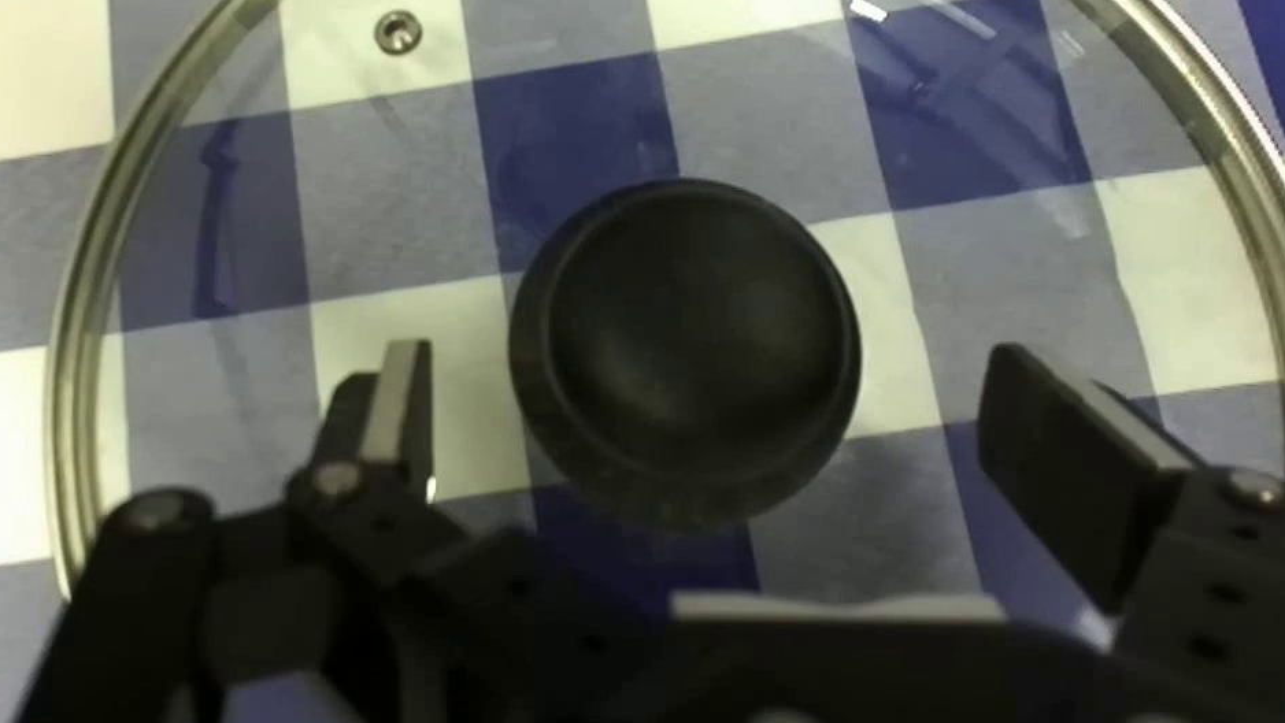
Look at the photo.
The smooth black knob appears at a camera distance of fifteen centimetres.
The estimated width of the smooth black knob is five centimetres.
